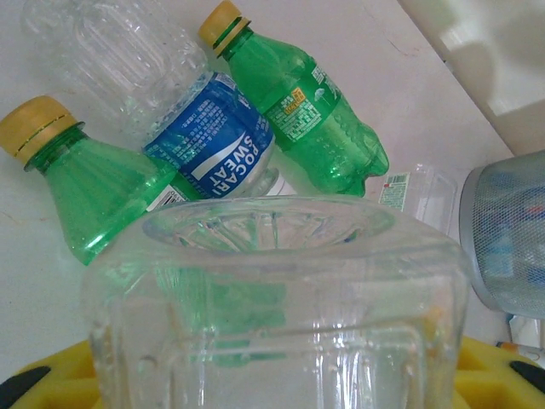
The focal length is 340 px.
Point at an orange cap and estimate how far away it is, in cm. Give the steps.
Position in the image: (226, 13)
Opposite edges: (210, 15), (233, 37)
Apparent span = √((233 - 210)² + (37 - 15)²) = 32 px
Physical span ≈ 1.9 cm
Depth = focal length · physical span / apparent span = 340 · 1.9 / 32 = 20.2 cm
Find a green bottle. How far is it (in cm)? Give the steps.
Position in the image: (103, 185)
Opposite edges: (46, 96), (131, 222)
Apparent span = √((131 - 46)² + (222 - 96)²) = 152 px
Physical span ≈ 6.6 cm
Depth = focal length · physical span / apparent span = 340 · 6.6 / 152 = 14.8 cm
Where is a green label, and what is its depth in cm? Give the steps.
Position in the image: (301, 111)
Opposite edges: (287, 95), (319, 124)
Apparent span = √((319 - 287)² + (124 - 95)²) = 43 px
Physical span ≈ 2.8 cm
Depth = focal length · physical span / apparent span = 340 · 2.8 / 43 = 22.1 cm
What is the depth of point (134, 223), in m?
0.142
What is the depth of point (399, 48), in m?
0.399
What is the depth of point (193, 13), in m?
0.234
